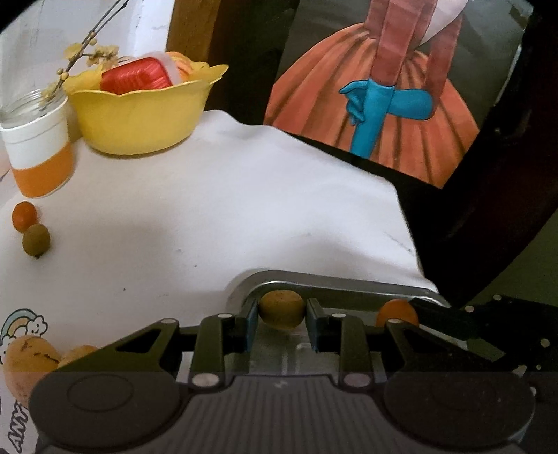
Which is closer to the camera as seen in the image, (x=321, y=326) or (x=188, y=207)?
(x=321, y=326)

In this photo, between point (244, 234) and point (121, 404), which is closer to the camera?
point (121, 404)

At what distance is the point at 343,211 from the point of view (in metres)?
0.305

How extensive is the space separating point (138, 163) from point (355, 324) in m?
0.290

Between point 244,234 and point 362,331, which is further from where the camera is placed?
point 244,234

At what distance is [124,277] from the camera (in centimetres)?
17.1

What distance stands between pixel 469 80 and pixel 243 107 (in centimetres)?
62.6

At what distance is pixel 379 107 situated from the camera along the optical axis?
1.842 feet

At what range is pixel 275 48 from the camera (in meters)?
0.478

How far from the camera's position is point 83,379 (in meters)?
0.047

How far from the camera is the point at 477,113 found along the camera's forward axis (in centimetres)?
51.5

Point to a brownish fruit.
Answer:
(280, 309)

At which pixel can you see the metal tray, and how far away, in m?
[334,285], 0.202 m

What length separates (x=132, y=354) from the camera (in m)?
0.068

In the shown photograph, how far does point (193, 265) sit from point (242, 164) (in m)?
0.167

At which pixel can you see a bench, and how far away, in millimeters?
(243, 195), 274 millimeters

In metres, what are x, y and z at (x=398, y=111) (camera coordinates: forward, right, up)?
(0.564, 0.304, 0.340)

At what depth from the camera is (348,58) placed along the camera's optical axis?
482 millimetres

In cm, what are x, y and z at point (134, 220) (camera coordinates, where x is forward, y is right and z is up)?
(21.0, -13.5, 2.0)

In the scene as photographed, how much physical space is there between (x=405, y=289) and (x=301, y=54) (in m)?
0.555
